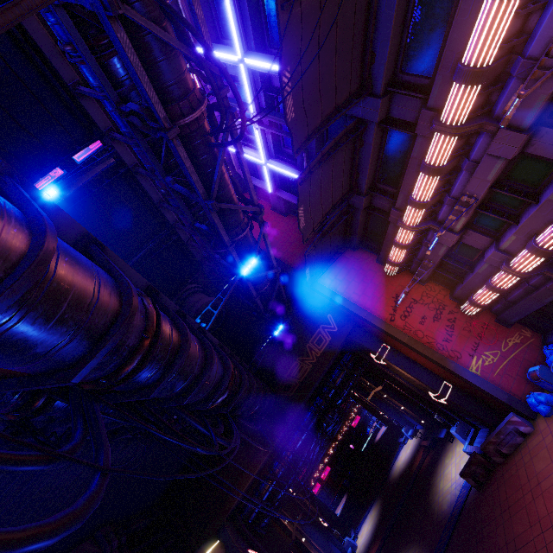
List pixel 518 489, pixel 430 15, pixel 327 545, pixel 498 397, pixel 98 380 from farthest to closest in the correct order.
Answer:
pixel 327 545, pixel 498 397, pixel 518 489, pixel 430 15, pixel 98 380

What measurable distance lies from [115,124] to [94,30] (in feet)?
10.8

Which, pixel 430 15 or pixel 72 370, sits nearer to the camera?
pixel 72 370

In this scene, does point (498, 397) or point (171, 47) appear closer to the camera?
point (171, 47)

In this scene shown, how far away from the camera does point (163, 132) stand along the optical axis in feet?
22.4

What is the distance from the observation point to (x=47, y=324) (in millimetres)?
3225

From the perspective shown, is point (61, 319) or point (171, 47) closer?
point (61, 319)

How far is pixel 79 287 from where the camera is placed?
139 inches

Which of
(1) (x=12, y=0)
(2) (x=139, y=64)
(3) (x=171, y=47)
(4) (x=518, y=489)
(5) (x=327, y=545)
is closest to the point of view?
(1) (x=12, y=0)

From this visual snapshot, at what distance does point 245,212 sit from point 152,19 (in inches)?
271

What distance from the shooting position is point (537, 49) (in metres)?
7.17

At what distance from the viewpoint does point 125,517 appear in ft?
42.3

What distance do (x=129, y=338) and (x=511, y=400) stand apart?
17.1 meters

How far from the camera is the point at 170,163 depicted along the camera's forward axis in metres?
10.4

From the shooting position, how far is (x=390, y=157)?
12727 millimetres

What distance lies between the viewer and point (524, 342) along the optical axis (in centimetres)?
1464

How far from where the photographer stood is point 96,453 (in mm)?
3637

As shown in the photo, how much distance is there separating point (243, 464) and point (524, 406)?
14.5 m

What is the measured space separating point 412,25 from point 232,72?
9.08 meters

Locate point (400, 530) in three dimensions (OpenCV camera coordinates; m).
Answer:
(8.56, 17.56, 19.08)

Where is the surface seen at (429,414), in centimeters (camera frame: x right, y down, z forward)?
(1270, 1141, 2289)

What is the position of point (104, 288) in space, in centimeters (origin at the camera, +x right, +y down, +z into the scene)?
(-250, 17, 403)

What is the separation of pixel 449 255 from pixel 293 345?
10583 millimetres
